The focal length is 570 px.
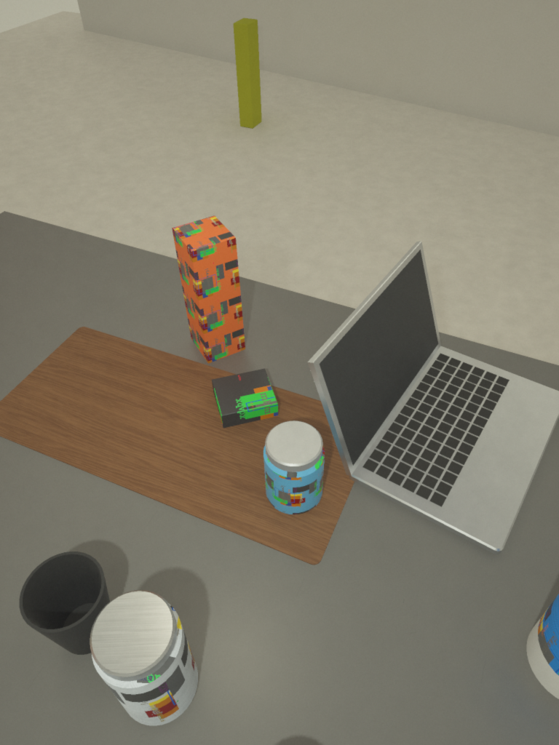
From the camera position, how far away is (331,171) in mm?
3027

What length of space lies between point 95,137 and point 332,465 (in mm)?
3284

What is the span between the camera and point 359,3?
3521 mm

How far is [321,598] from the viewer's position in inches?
25.27

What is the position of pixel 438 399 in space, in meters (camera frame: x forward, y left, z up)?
(0.835, -0.235, -0.039)

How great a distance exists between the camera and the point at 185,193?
288.2 centimetres

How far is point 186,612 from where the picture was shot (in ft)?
2.080

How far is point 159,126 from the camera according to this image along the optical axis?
350.3 cm

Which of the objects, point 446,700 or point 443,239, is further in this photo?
point 443,239

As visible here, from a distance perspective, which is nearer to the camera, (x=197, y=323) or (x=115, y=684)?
(x=115, y=684)

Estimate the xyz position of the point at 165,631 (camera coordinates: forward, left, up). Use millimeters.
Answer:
(480, 97, -220)

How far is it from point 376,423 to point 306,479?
0.546 ft

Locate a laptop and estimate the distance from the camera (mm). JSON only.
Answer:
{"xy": [430, 413], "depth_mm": 816}

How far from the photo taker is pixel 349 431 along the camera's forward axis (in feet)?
2.383

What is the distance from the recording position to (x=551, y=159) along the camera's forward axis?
307.1 cm

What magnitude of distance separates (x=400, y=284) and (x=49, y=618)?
1.945 feet

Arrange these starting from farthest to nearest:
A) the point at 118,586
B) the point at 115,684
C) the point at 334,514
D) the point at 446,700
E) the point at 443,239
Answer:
the point at 443,239 → the point at 334,514 → the point at 118,586 → the point at 446,700 → the point at 115,684

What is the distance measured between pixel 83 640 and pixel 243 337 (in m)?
0.500

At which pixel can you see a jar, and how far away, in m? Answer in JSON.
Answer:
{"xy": [144, 657], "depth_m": 0.466}
